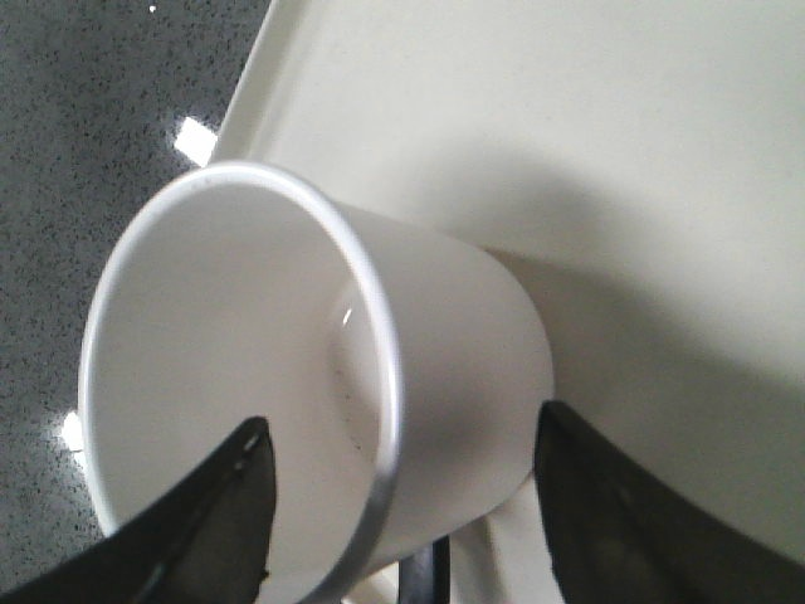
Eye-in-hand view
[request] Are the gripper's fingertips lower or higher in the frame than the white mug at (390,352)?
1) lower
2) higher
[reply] 1
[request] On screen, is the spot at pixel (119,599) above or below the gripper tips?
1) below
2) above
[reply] 1
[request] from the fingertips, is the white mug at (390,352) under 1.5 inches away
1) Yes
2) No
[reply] 1
